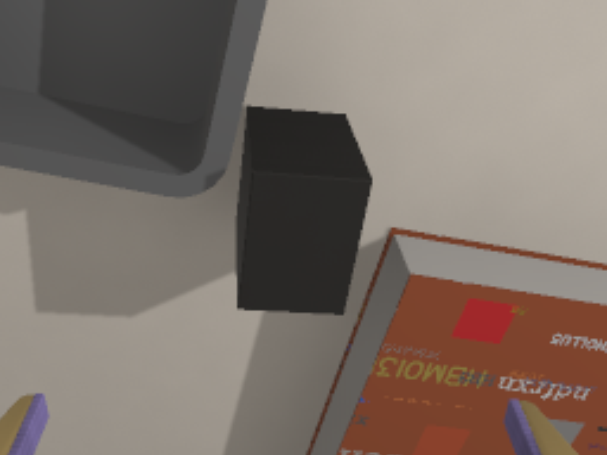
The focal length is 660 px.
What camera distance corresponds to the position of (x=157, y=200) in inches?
8.59

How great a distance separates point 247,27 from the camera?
15.5 cm

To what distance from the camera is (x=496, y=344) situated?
0.226 metres

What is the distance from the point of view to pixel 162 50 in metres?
0.191

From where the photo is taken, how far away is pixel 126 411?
26.6cm

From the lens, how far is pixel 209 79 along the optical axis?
19.6 centimetres

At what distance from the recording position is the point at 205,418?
27.2cm

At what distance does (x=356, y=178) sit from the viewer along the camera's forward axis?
170 mm

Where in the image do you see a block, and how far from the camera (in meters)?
[299,212], 0.173 meters

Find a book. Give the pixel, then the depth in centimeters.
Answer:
(437, 446), 25.1 centimeters
